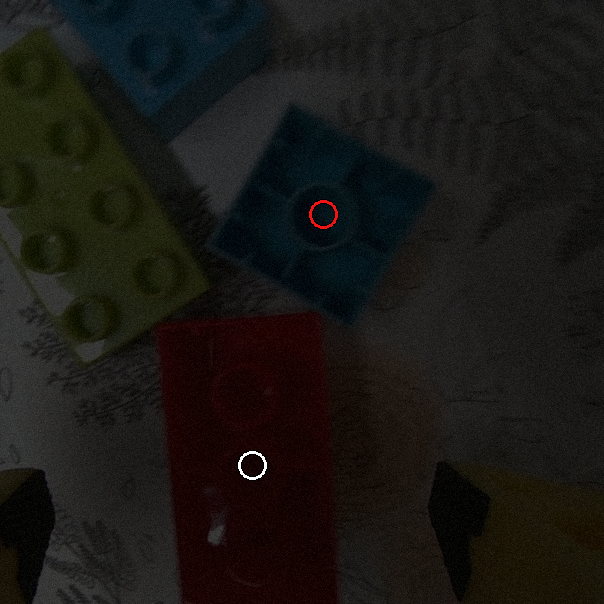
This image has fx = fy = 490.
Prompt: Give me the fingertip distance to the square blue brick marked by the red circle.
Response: 2 inches

